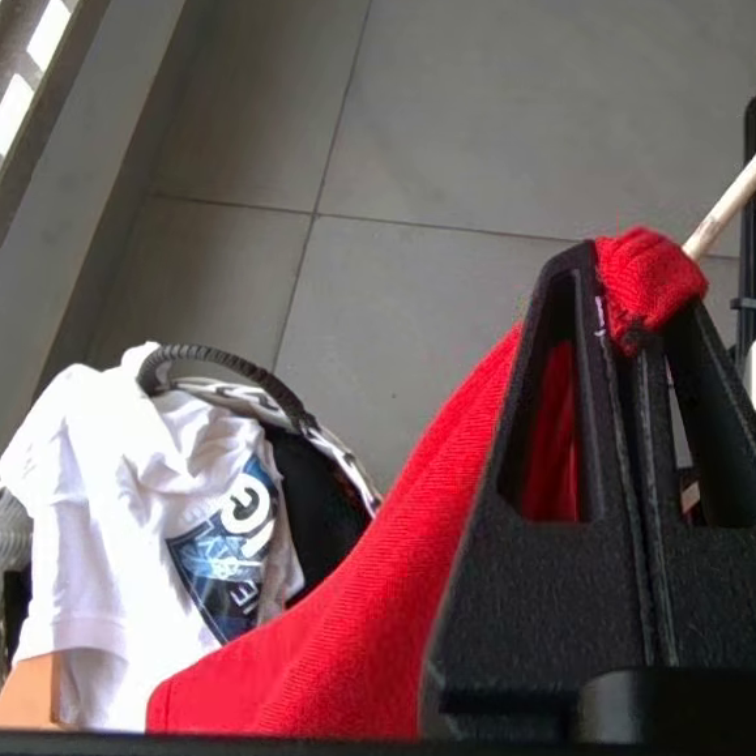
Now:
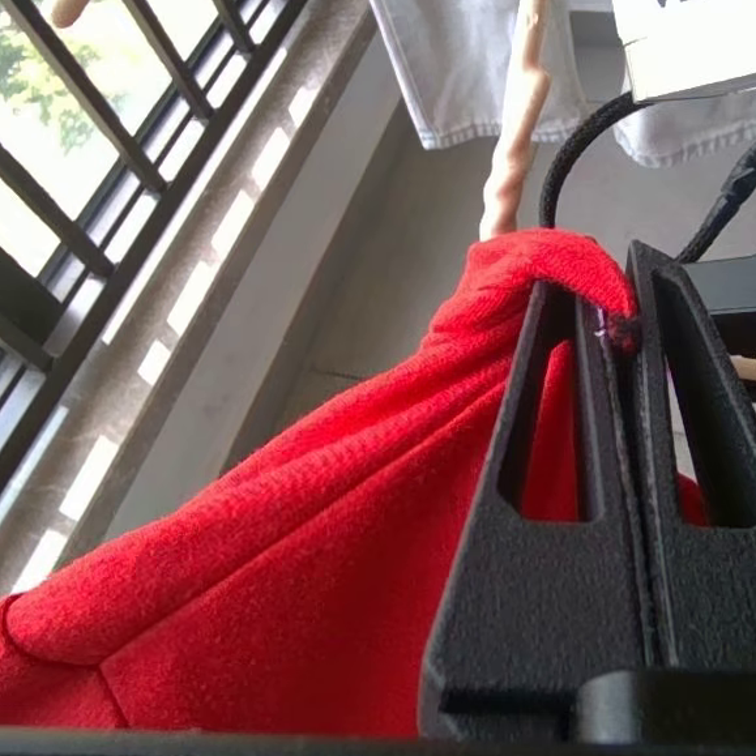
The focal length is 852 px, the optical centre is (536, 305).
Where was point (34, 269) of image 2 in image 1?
out of view
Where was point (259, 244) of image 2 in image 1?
[86, 49]
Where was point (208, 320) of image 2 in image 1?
[37, 132]
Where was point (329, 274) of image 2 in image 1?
[167, 91]
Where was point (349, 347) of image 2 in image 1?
[198, 170]
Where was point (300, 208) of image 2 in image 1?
[129, 11]
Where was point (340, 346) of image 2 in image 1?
[187, 169]
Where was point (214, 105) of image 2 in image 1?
out of view
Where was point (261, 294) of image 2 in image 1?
[95, 107]
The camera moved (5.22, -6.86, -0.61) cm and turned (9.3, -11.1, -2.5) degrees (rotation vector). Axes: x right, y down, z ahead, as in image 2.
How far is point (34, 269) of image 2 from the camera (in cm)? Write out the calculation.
Match in image 1: out of view, so can't triangulate
Estimated depth ≈ 95.6 cm
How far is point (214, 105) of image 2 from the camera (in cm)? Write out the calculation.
Match in image 1: out of view, so can't triangulate
Estimated depth ≈ 114.3 cm
